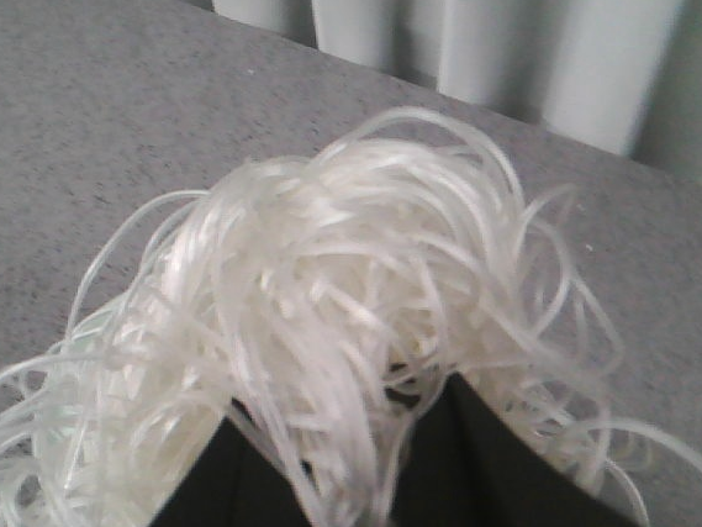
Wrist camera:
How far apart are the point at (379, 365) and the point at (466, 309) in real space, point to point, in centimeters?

2.4 centimetres.

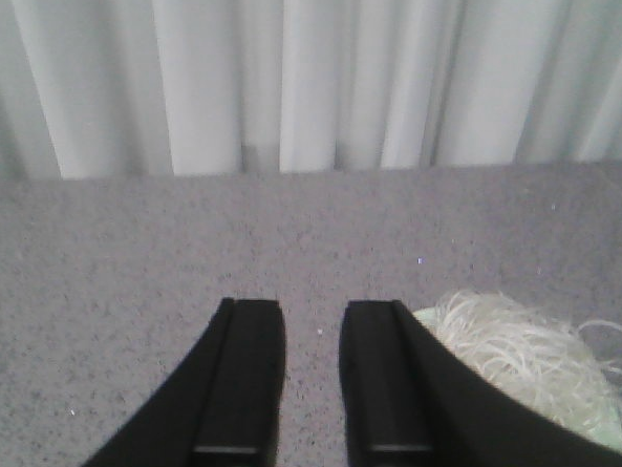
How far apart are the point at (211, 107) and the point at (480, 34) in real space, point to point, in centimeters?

31.7 centimetres.

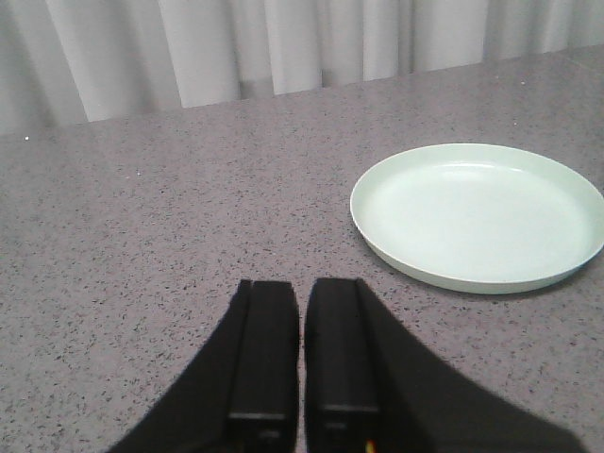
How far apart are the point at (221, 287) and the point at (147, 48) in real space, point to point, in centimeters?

43.4 centimetres.

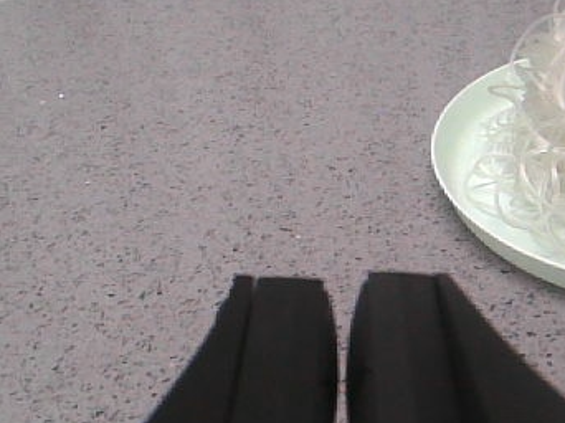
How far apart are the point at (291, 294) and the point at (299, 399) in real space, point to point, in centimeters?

2.2 centimetres.

